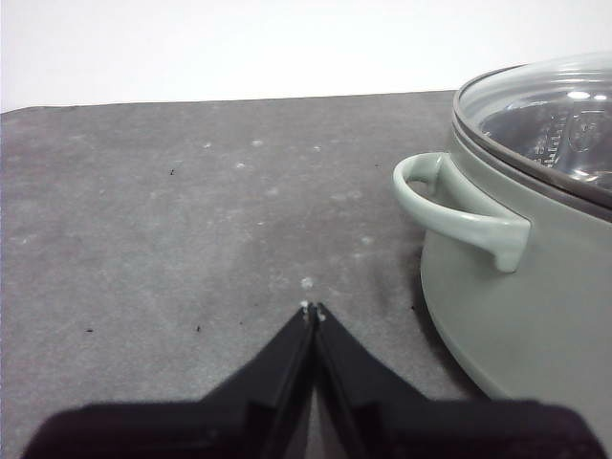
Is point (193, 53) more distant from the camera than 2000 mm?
No

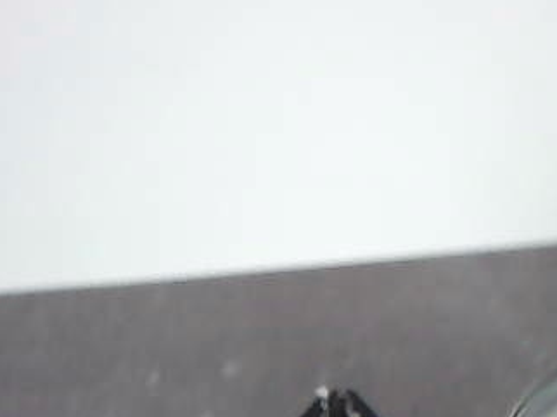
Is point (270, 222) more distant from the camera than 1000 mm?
No

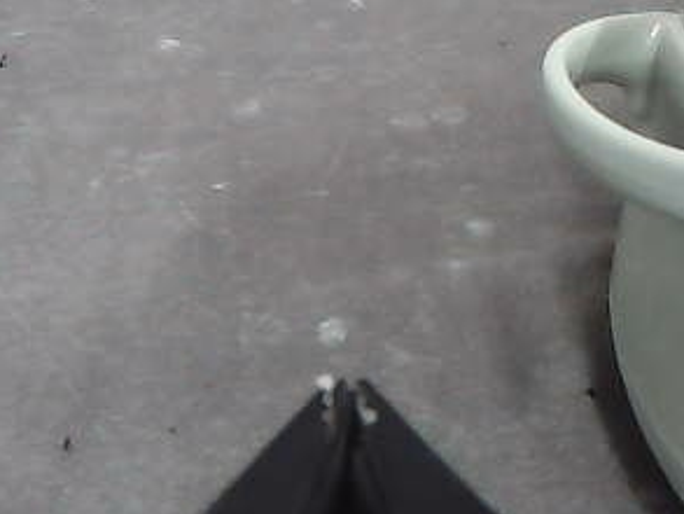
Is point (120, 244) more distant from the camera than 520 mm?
No

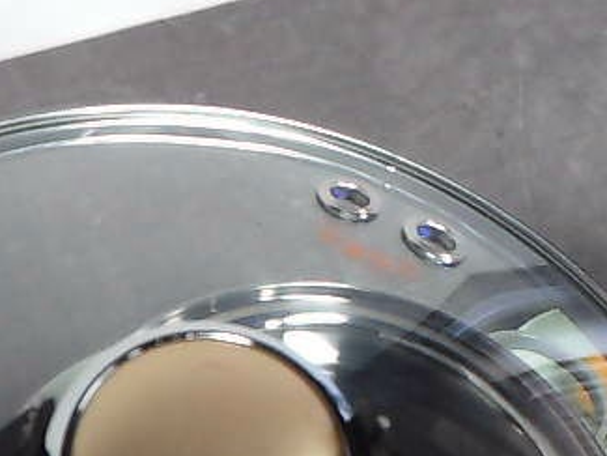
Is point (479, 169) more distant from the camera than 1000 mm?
No

